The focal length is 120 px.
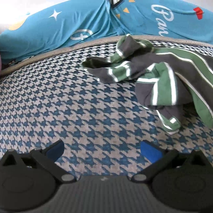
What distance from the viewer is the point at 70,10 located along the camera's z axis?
266mm

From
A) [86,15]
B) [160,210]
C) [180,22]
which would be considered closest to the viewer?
[160,210]

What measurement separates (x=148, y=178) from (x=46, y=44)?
44.4 centimetres

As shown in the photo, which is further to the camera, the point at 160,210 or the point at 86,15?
the point at 86,15

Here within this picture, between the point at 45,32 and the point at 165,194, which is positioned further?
the point at 45,32

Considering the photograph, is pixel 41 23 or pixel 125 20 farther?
pixel 125 20

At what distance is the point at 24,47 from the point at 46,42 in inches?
4.99

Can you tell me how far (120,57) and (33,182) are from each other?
0.232 metres

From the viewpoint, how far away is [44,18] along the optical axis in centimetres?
28.7

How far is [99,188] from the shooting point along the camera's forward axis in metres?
0.049

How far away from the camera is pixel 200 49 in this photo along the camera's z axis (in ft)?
1.142

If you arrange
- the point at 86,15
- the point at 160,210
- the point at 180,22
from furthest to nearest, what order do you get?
1. the point at 180,22
2. the point at 86,15
3. the point at 160,210

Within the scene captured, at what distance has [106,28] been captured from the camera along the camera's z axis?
1.221 feet

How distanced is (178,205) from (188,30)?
21.91 inches

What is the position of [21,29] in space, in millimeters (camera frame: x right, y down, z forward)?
(-323, -306, 318)

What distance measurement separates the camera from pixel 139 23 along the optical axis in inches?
14.52

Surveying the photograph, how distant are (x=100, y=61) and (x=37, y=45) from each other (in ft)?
0.956

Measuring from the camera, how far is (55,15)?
0.280 metres

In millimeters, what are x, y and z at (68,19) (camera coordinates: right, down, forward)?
(-111, -261, 285)

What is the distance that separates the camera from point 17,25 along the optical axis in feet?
1.004

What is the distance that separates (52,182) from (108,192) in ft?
0.096

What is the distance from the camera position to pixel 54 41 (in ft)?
1.102

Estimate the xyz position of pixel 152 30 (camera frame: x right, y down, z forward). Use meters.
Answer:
(0.175, -0.292, 0.378)
